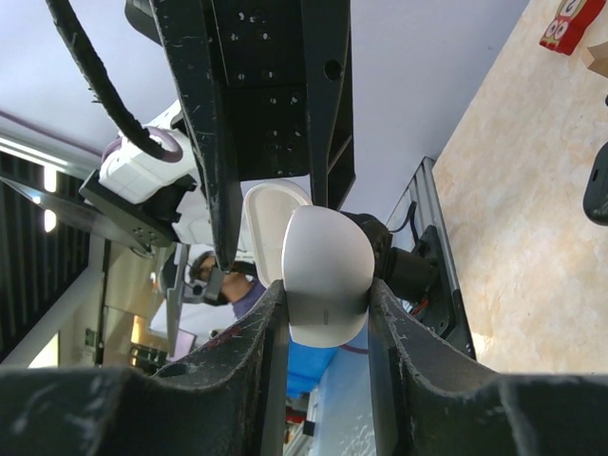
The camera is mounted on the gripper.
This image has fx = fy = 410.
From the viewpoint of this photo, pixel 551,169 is 0.368 m away.
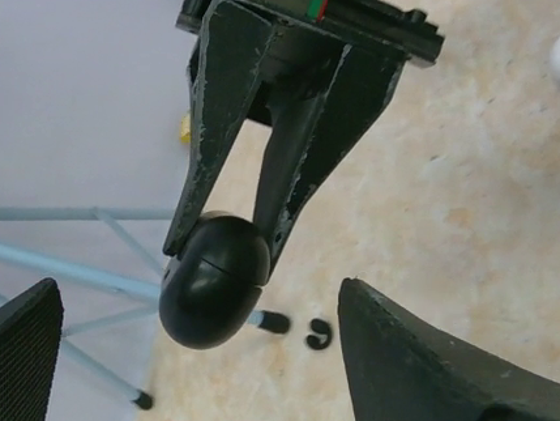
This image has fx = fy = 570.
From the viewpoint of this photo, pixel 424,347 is 0.101 m away.
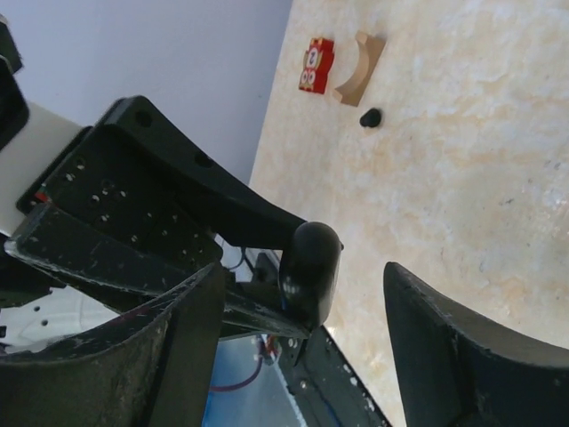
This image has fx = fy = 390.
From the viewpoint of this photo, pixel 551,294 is 0.228 m away.
